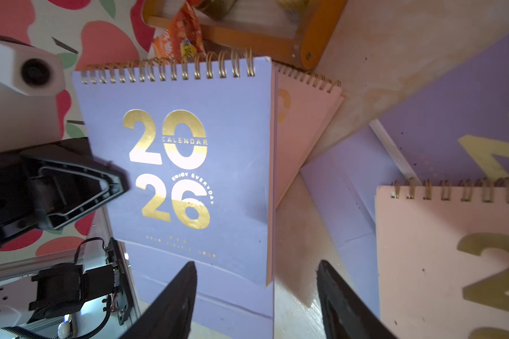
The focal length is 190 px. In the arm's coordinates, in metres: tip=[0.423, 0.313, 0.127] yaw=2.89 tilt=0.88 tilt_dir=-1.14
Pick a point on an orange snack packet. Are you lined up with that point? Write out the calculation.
Orange snack packet: pixel (178, 43)
Going straight down, the gripper lands at: (325, 239)
Offset right in the picture ~ -0.183 m
Offset up in the picture ~ 0.250 m
Picture right, in the arm's axes = (cos(yaw), sin(yaw)) = (cos(2.89), sin(2.89)) = (-0.969, 0.249)
Picture up, in the arm's axes = (-sin(yaw), cos(yaw)) = (-0.249, -0.969)
Move = offset right * picture right + offset up * picture up = -0.183 * (-0.969, 0.249) + 0.250 * (-0.249, -0.969) = (0.115, -0.288) m
Target = tip + move = (0.423, 0.313) + (0.115, -0.288) = (0.538, 0.025) m
Length of the move = sqrt(0.115**2 + (-0.288)**2) = 0.310 m
Lined up (within 0.02 m)? 0.310 >= 0.02, so no
